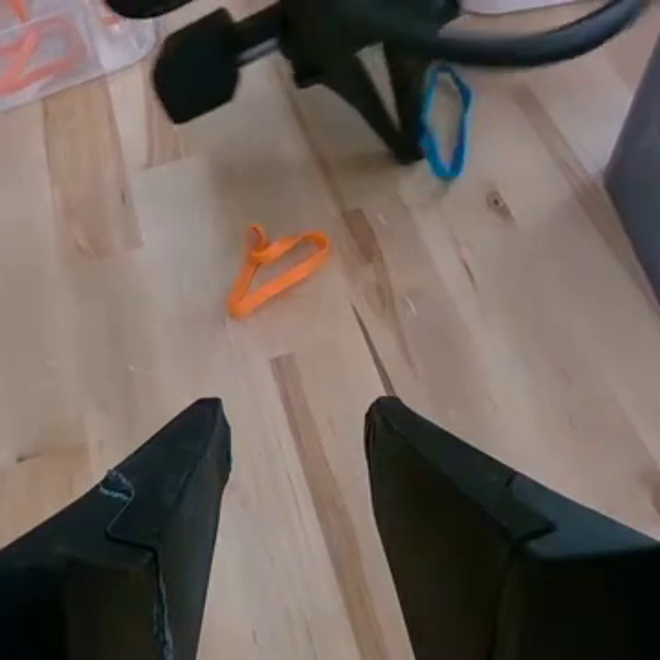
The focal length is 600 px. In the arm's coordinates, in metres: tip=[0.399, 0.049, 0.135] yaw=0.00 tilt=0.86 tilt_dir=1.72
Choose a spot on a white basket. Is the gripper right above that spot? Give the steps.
White basket: pixel (13, 48)
Spot straight below the gripper: (341, 539)
Error right in the picture ≈ -0.160 m
Error up in the picture ≈ 0.256 m
Picture right, in the arm's axes = (cos(yaw), sin(yaw)) = (cos(0.00), sin(0.00)) = (1.000, 0.000)
Picture up, in the arm's axes = (-sin(yaw), cos(yaw)) = (0.000, 1.000)
Move = error right · picture right + error up · picture up = -0.160 · (1.000, 0.000) + 0.256 · (0.000, 1.000) = (-0.160, 0.256) m
Target = tip + move = (0.399, 0.049) + (-0.160, 0.256) = (0.239, 0.305) m
Length of the move = √((-0.160)² + 0.256²) = 0.302 m
Lined up (within 0.02 m)? 0.302 ≥ 0.02, so no
